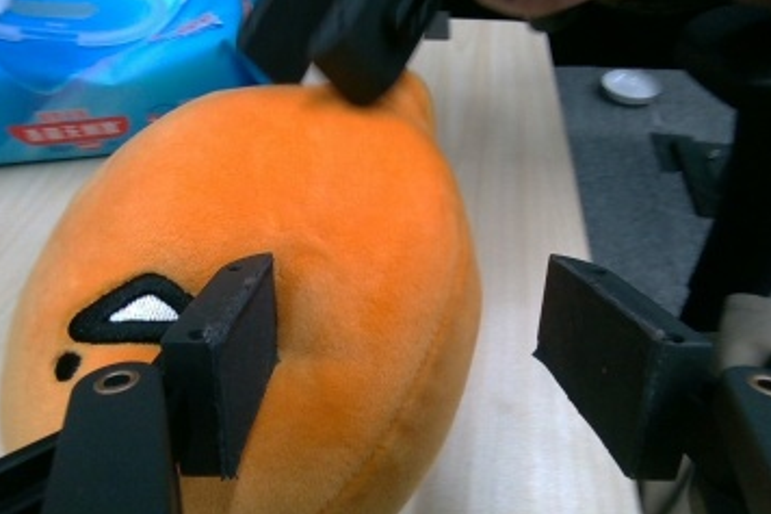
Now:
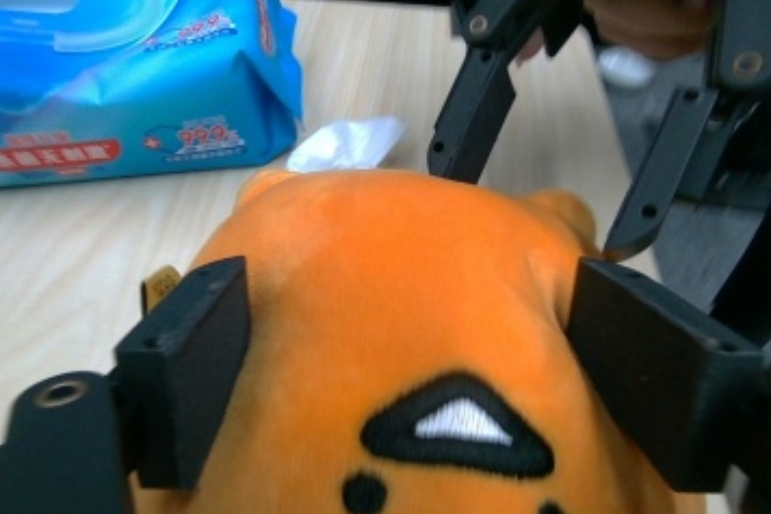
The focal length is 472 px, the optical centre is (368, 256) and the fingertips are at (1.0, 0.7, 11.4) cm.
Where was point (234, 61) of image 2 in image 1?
[219, 49]
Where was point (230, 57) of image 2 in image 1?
[215, 45]
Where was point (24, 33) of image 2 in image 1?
[55, 33]
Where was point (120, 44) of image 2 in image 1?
[130, 40]
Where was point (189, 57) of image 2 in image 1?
[183, 46]
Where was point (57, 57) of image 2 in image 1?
[79, 50]
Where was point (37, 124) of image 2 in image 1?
[63, 103]
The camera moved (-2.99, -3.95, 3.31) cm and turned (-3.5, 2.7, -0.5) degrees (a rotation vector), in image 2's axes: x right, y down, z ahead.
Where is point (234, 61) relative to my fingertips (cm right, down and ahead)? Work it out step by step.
Match in image 1: (219, 49)
Lens distortion: small
Corrected for the turn = (219, 49) rotated by (3.5, -2.7, 0.5) degrees = (191, 8)
Disparity in y = 8 - 61 = -53 px
Pixels from centre = 8 - 256 = -248 px
Depth = (focal length * move down - pixels from centre * move ahead) / disparity = (472 * (-3.95) - (-248) * 3.31) / (-53) = (-1864.4 - (-820.88)) / (-53) = -1043.52 / (-53) = 19.7 cm
Right of the camera = (x - centre x) * depth / focal length = (234 - 368) * 19.7 / 472 = -5.6 cm
Down from the camera = (y - centre y) * depth / focal length = (61 - 256) * 19.7 / 472 = -8.1 cm
Offset = (right, down, depth) - fingertips = (-5.6, -8.1, 19.7) - (1.0, 0.7, 11.4) = (-6.6, -8.8, 8.3) cm
If I closed now, would that point be between the fingertips? no
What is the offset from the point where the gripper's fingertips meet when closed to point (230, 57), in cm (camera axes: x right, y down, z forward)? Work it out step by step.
Match in image 1: (215, 45)
Lens distortion: small
Corrected for the turn = (215, 45) rotated by (3.5, -2.7, 0.5) degrees = (187, 4)
Disparity in y = 4 - 57 = -53 px
Pixels from centre = 4 - 256 = -252 px
Depth = (focal length * move down - pixels from centre * move ahead) / disparity = (472 * (-3.95) - (-252) * 3.31) / (-53) = (-1864.4 - (-834.12)) / (-53) = -1030.28 / (-53) = 19.4 cm
Right of the camera = (x - centre x) * depth / focal length = (230 - 368) * 19.4 / 472 = -5.7 cm
Down from the camera = (y - centre y) * depth / focal length = (57 - 256) * 19.4 / 472 = -8.2 cm
Offset = (right, down, depth) - fingertips = (-5.7, -8.2, 19.4) - (1.0, 0.7, 11.4) = (-6.7, -8.9, 8.0) cm
If I closed now, would that point be between the fingertips? no
